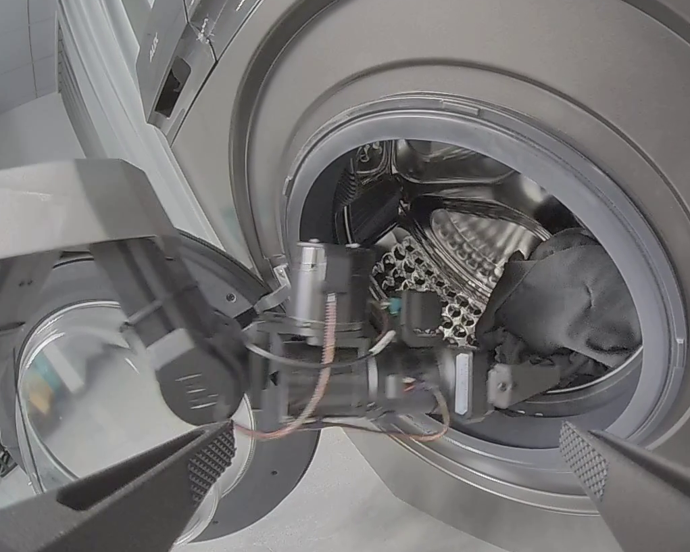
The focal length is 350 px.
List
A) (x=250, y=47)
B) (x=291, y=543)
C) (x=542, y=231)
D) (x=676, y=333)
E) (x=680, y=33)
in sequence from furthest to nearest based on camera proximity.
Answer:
(x=291, y=543), (x=542, y=231), (x=250, y=47), (x=676, y=333), (x=680, y=33)

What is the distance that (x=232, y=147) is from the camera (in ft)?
0.987

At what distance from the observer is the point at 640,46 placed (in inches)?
3.21

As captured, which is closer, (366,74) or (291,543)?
(366,74)

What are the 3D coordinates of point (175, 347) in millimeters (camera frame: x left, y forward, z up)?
(105, 209, -45)

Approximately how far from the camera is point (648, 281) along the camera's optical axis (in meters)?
0.125

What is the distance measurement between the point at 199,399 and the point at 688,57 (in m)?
0.300

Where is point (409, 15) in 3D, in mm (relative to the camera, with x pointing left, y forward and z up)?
(-28, 137, 122)

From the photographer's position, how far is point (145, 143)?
1.475 metres

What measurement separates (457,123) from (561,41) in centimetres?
6.1

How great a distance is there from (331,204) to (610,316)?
268mm

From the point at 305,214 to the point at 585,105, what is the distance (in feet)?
0.726

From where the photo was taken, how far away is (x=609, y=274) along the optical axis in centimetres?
26.3

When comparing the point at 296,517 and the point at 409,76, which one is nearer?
the point at 409,76

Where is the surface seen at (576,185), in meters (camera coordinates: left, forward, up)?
(-0.099, 0.129, 0.038)

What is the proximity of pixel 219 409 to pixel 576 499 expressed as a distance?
31.6 centimetres

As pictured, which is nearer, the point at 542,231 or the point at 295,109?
the point at 295,109

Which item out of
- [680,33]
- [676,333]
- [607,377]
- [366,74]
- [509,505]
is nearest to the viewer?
[680,33]

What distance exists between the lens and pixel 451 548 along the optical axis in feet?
1.619

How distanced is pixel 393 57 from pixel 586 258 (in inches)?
10.44

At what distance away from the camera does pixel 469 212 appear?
0.522m

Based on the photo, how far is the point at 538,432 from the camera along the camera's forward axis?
0.281 metres

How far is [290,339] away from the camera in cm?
25.5
